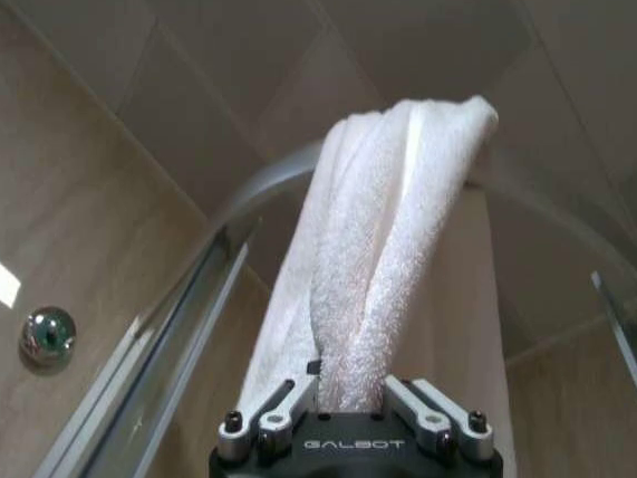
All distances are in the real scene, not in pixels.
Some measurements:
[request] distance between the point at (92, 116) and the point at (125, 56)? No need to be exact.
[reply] 17 centimeters
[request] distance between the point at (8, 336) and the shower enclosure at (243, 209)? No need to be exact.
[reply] 51 centimeters
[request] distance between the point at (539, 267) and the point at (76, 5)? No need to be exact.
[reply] 126 centimeters
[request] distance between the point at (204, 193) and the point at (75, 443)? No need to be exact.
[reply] 58 centimeters
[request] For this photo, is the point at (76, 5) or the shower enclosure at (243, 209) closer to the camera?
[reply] The shower enclosure at (243, 209)
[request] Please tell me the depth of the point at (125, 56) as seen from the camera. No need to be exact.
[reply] 94 centimeters
